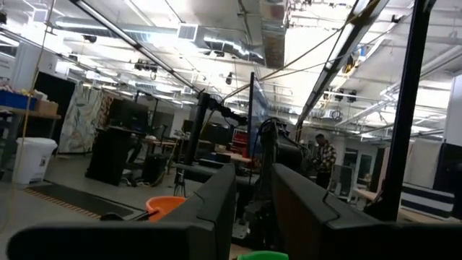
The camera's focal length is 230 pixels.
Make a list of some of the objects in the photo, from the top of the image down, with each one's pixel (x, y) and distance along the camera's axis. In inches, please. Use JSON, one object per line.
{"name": "blue storage bin", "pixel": [7, 98], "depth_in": 125.0}
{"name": "cardboard box", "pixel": [43, 107], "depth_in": 140.7}
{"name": "black monitor", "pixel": [133, 116], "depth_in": 179.4}
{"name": "white plastic bin", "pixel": [37, 152], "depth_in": 128.9}

